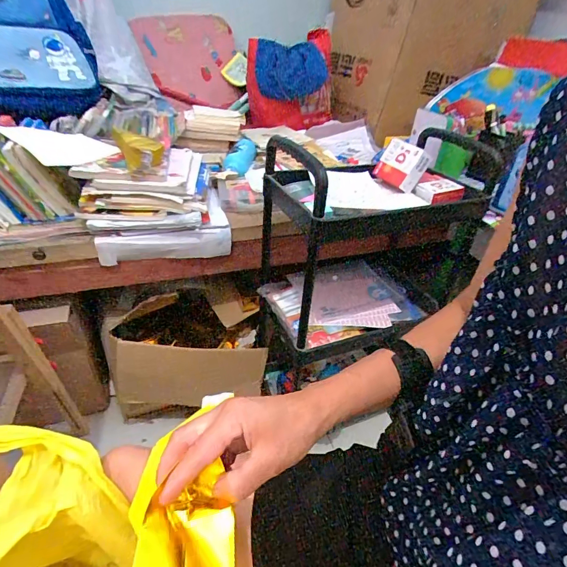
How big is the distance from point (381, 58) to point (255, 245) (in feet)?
2.916

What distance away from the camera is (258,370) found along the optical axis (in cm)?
84.6

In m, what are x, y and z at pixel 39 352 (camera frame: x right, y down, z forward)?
(-0.425, 0.120, 0.645)

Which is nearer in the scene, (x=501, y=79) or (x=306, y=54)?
(x=501, y=79)

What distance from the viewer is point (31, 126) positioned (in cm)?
76.2

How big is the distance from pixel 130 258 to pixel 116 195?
0.401 feet

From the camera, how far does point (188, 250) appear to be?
0.771 m

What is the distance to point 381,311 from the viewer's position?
83.7cm

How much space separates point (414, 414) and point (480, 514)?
3.22 inches

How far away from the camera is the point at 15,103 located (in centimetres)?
84.3

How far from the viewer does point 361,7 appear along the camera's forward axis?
1.239m

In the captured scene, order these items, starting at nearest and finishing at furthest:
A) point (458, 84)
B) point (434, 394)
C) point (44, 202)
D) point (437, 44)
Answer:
point (434, 394), point (44, 202), point (458, 84), point (437, 44)

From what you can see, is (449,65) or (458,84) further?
(449,65)

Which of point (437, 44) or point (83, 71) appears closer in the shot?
point (83, 71)

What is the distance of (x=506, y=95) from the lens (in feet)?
3.050

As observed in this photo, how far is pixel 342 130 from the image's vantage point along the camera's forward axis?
1.277m

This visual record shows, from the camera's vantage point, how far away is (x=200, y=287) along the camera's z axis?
2.784ft

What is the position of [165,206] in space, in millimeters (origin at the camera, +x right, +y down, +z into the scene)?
(-232, -152, 730)

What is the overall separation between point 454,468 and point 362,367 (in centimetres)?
10.7

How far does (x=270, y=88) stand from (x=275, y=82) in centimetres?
2.4

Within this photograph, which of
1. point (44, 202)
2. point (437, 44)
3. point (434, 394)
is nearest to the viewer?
point (434, 394)

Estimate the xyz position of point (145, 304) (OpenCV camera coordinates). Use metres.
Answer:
(-0.308, 0.047, 0.824)
